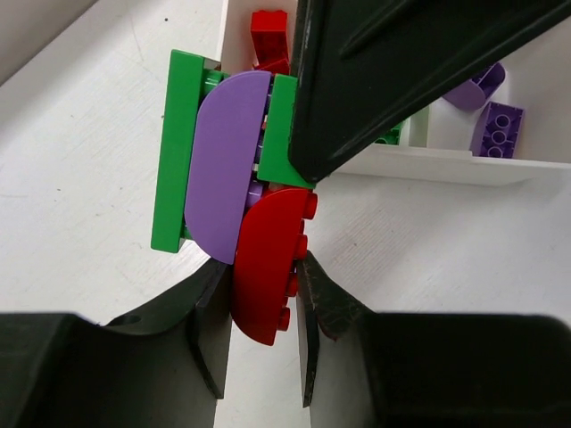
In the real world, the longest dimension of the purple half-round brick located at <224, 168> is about 2.3 inches.
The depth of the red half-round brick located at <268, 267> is 4.8 inches.
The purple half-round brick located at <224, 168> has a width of 0.8 inches.
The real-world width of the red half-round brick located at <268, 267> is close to 0.8 inches.
